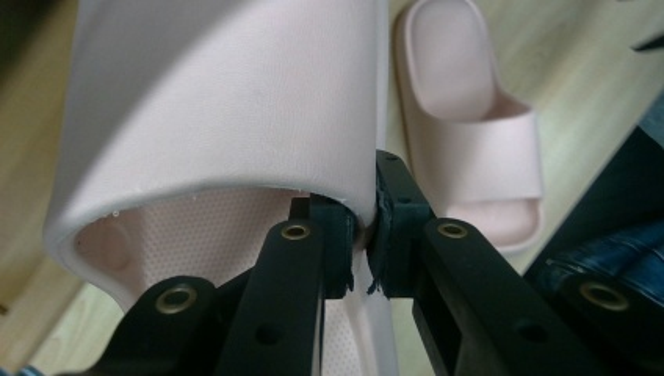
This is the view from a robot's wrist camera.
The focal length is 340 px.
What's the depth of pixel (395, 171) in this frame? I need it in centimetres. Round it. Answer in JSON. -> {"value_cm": 11}
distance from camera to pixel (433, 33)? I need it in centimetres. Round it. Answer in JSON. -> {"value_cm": 32}
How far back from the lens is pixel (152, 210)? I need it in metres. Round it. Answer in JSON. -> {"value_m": 0.15}
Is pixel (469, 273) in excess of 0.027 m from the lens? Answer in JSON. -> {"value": true}
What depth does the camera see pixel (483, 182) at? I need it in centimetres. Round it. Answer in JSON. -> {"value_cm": 29}
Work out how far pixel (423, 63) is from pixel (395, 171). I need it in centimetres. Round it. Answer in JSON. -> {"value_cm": 26}
